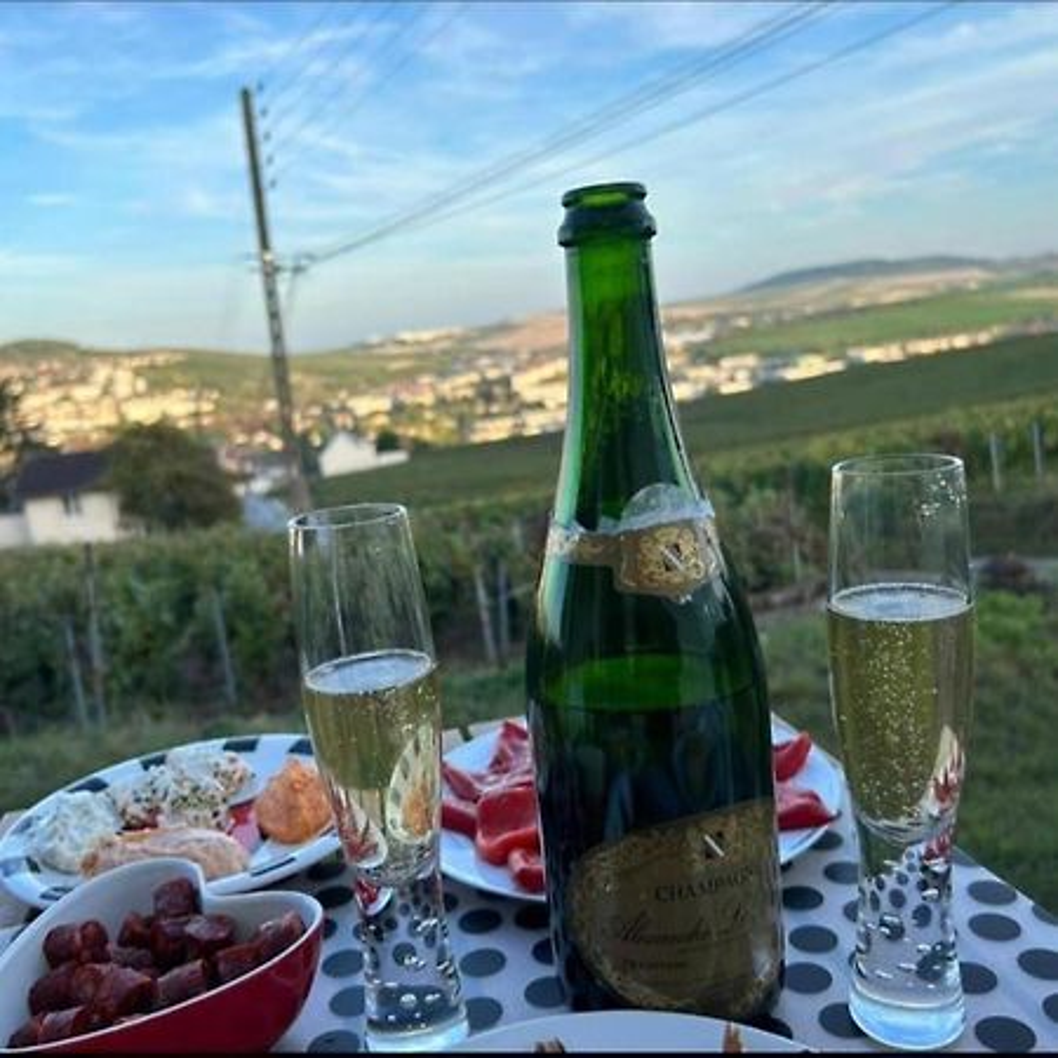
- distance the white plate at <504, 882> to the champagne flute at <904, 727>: 0.200 metres.
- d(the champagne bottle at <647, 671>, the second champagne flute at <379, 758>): 0.121 metres.
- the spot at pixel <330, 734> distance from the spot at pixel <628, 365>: 0.188 metres.
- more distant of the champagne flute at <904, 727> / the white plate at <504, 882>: The white plate.
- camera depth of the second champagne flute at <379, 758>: 0.633 metres.
